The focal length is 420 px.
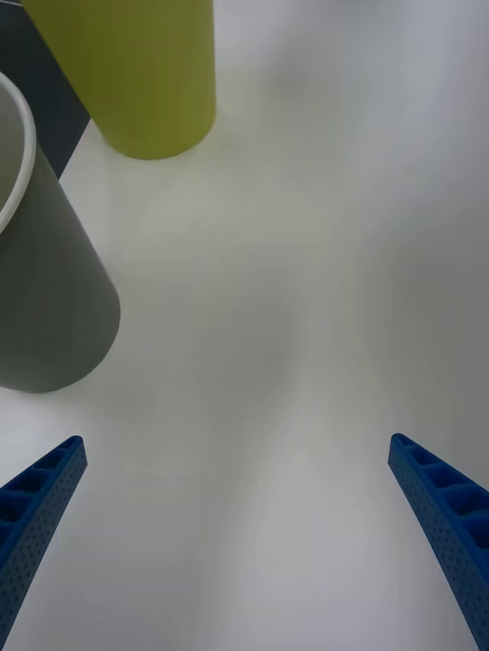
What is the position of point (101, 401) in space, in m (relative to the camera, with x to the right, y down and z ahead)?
(-0.142, 0.076, 0.410)

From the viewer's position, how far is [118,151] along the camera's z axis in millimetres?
526

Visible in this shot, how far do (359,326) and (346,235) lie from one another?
11.1 centimetres

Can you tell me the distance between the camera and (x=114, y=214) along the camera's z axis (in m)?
0.495

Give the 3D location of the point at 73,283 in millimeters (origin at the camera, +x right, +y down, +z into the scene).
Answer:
(-129, -32, 312)

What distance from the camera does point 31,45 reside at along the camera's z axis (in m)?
0.627

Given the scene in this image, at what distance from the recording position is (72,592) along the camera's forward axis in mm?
349

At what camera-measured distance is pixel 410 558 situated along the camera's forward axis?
348 millimetres

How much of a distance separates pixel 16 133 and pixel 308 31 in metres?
0.493

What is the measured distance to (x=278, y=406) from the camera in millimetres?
401

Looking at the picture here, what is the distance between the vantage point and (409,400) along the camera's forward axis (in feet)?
1.307

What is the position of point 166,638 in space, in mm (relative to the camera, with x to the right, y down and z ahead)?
(-64, 257, 334)

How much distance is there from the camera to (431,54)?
1.873 feet

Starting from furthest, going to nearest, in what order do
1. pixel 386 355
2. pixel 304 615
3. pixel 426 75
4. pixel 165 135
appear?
1. pixel 426 75
2. pixel 165 135
3. pixel 386 355
4. pixel 304 615

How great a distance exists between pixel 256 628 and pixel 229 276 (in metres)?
0.326

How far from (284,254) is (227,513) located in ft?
0.891

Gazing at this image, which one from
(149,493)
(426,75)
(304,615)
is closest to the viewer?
(304,615)

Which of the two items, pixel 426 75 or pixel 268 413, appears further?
pixel 426 75

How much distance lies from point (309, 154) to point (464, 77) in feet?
0.801

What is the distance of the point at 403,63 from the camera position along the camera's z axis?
56.8 centimetres

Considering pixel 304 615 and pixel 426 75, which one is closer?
pixel 304 615

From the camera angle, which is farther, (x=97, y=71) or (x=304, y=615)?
(x=97, y=71)

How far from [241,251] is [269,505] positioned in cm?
26.6
